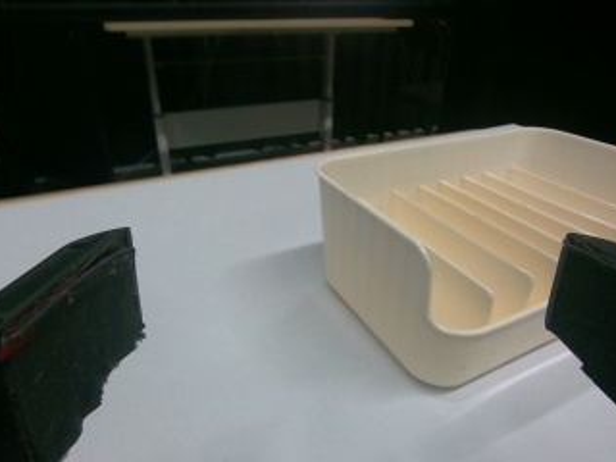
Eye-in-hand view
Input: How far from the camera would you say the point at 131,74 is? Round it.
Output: 158 cm
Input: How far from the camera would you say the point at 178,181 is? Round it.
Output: 48 cm
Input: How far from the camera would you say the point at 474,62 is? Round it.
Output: 126 cm
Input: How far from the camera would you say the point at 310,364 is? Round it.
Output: 25 cm
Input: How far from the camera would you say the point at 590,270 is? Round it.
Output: 8 cm
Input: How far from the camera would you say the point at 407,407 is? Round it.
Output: 22 cm
